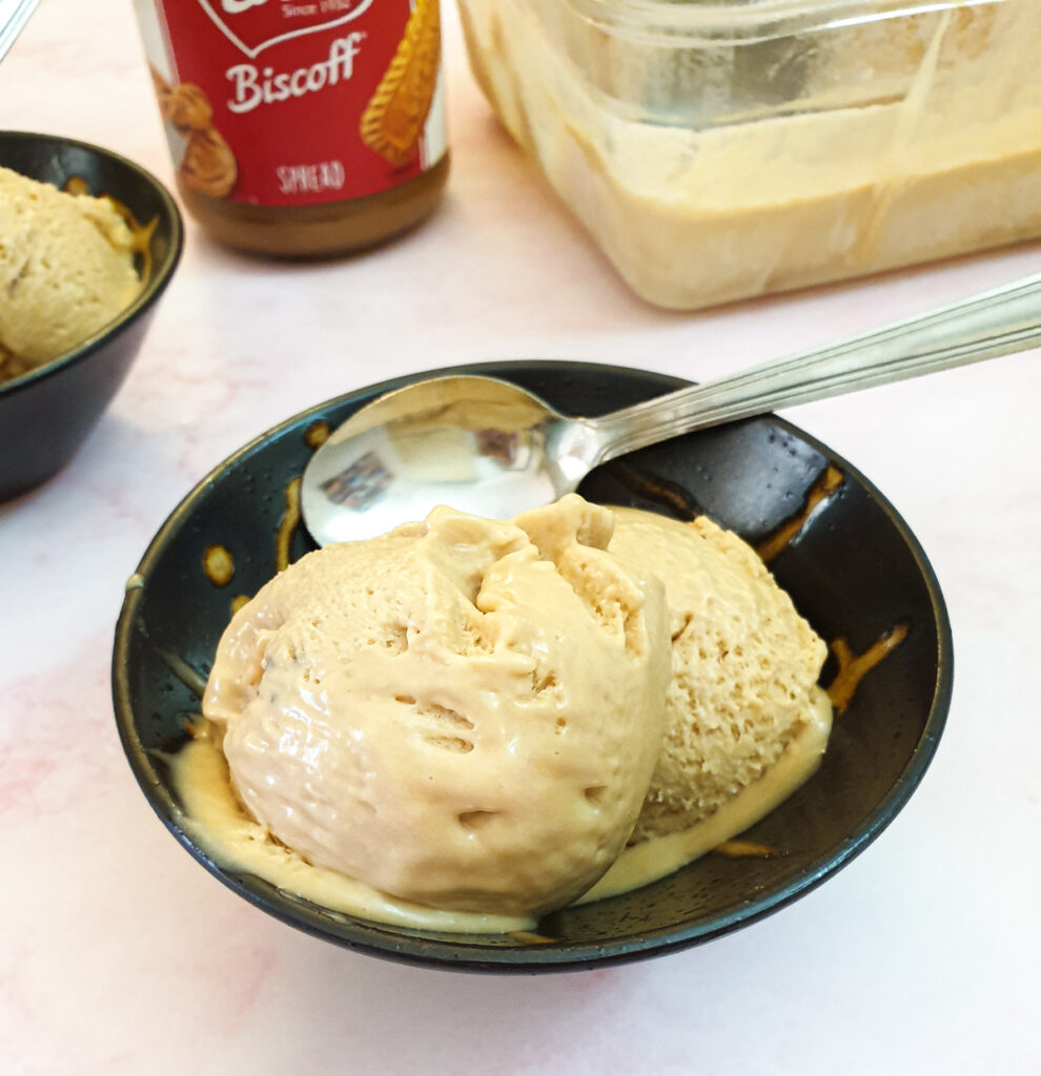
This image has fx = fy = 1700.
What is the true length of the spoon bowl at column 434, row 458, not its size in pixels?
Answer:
Around 5.4 cm long.
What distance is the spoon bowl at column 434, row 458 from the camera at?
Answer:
Somewhere near 33.5 cm.
